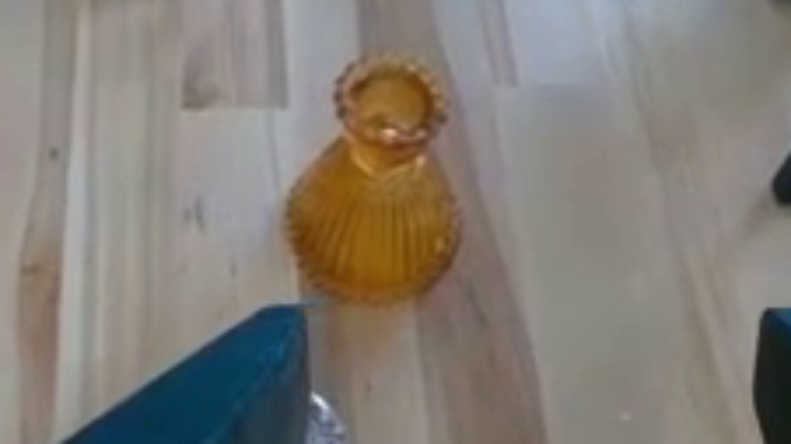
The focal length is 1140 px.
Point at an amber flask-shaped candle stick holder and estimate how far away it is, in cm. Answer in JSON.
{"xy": [372, 218], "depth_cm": 41.9}
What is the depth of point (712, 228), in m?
0.472
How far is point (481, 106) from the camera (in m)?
0.488
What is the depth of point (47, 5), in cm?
48.8
